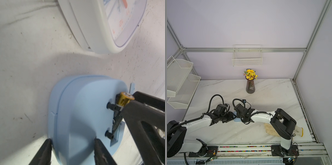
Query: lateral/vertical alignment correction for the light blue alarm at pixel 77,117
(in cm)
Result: right: 0.2 centimetres, up: 3.4 centimetres
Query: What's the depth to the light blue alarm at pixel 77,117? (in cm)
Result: about 7.7 centimetres
